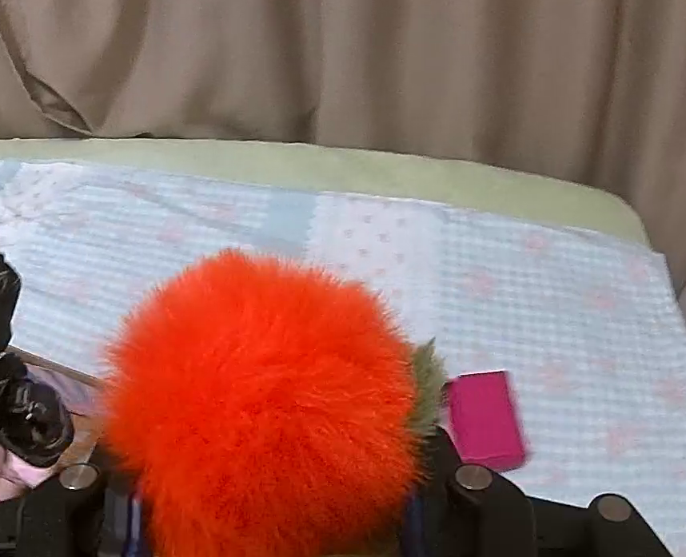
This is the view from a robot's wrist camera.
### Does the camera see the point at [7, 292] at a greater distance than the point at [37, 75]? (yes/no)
No.

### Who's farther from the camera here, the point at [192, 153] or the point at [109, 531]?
point at [192, 153]

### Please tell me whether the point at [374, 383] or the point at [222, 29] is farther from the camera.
point at [222, 29]

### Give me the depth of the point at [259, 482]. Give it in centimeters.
7.6

